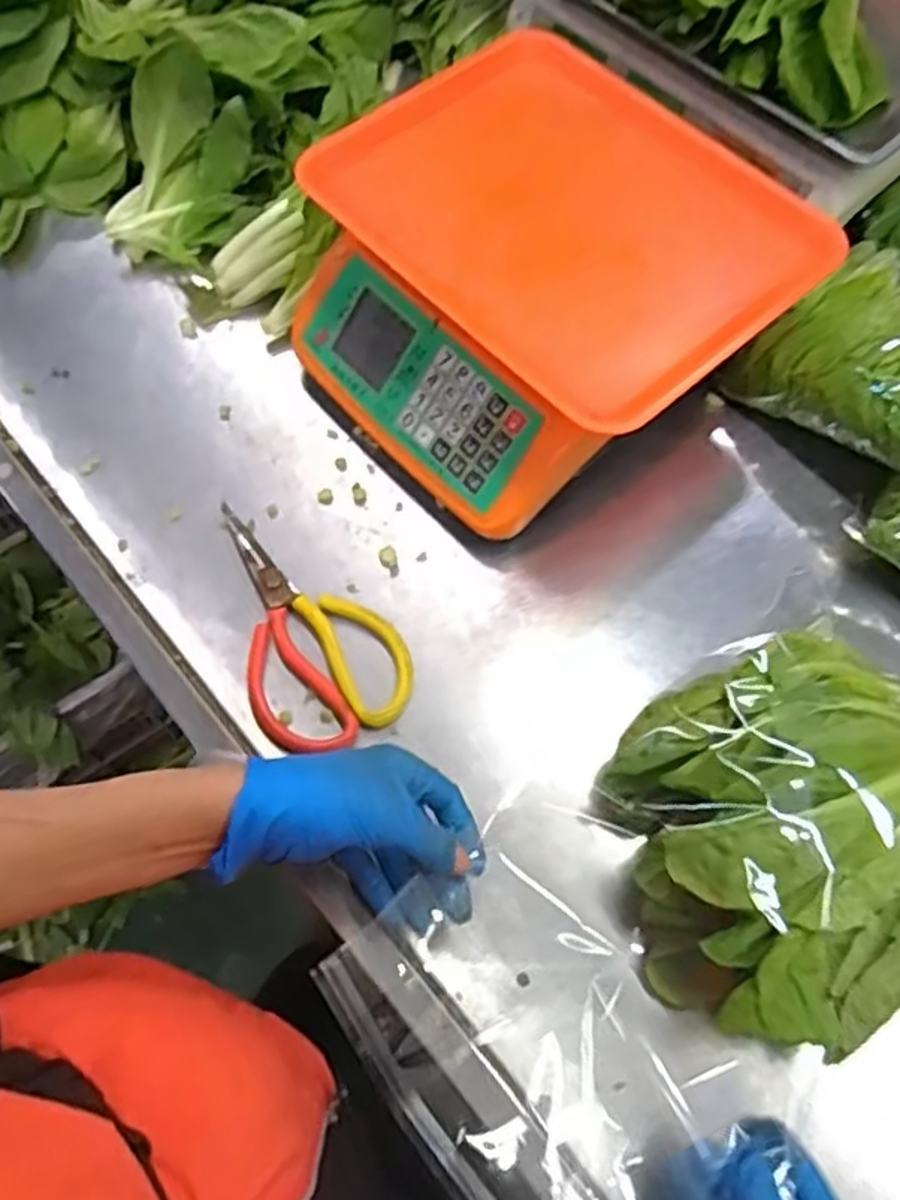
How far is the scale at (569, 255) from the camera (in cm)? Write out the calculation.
Edges: (335, 405), (682, 118)
Actual size ≈ 30.8 cm
Size in the image = √((682 - 335)² + (405 - 118)²) = 450 px
Focal length ≈ 870 px
Depth = focal length × actual size / size in the image = 870 × 30.8 / 450 = 59.5 cm
